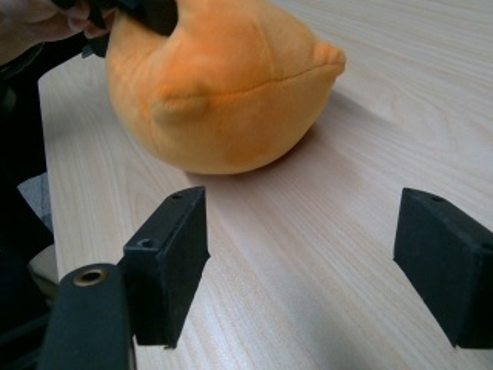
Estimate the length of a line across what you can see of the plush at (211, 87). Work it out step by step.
Real size ≈ 12.3 cm
Opposite edges: (108, 87), (332, 87)
Apparent size = 332 − 108 = 224 px
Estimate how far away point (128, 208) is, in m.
0.238
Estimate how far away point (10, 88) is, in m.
0.388
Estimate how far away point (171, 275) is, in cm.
7.1
